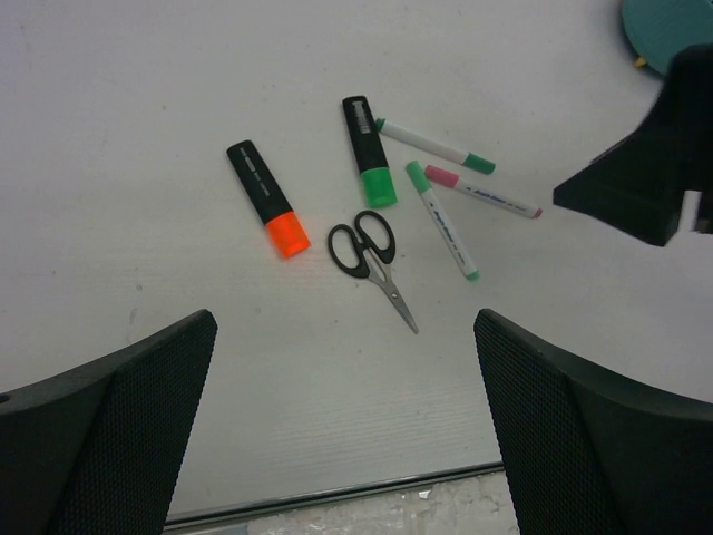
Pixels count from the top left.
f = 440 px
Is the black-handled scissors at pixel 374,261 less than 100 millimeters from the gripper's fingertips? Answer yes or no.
no
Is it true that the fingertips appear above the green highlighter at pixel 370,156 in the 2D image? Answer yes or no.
no
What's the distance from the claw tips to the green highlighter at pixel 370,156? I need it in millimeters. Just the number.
265
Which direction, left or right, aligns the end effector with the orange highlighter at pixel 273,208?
left
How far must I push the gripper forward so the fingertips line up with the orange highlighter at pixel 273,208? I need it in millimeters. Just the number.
194
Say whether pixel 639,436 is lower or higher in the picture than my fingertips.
lower
